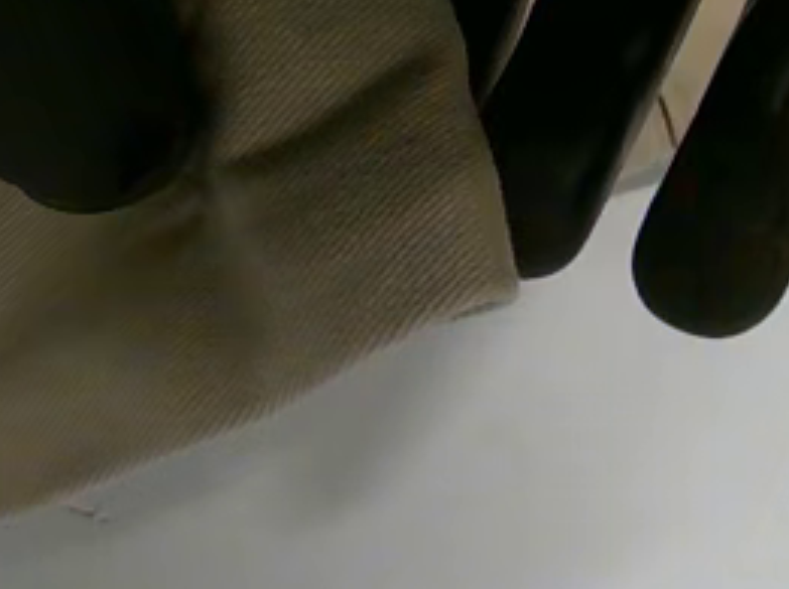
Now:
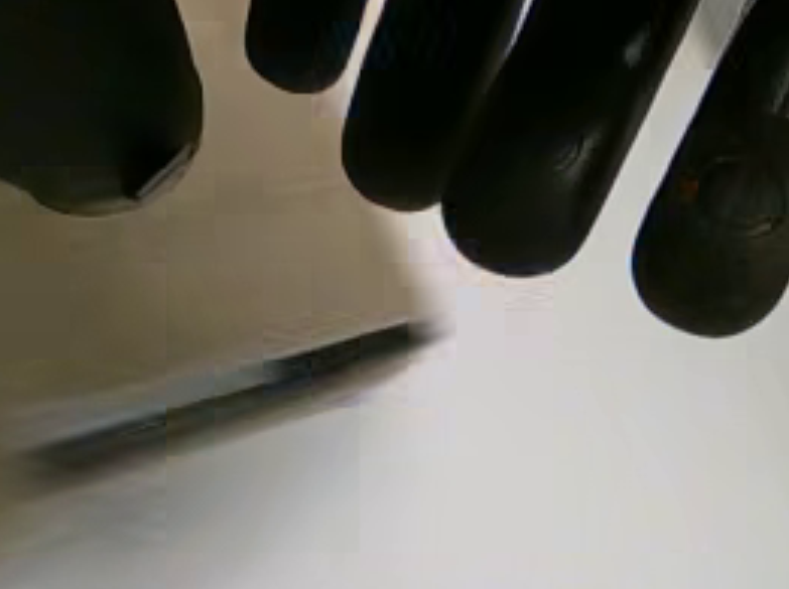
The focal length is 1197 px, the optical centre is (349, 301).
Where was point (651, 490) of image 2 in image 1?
out of view
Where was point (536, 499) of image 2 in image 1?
out of view
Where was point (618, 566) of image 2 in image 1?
out of view
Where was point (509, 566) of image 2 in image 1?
out of view
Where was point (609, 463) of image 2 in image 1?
out of view
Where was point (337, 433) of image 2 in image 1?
out of view
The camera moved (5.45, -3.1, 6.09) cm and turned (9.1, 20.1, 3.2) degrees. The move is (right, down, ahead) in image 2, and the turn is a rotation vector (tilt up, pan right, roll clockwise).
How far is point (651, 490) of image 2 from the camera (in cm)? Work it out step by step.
Match in image 1: out of view, so can't triangulate
Estimated depth ≈ 39.8 cm
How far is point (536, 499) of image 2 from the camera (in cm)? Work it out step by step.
Match in image 1: out of view, so can't triangulate
Estimated depth ≈ 34.4 cm
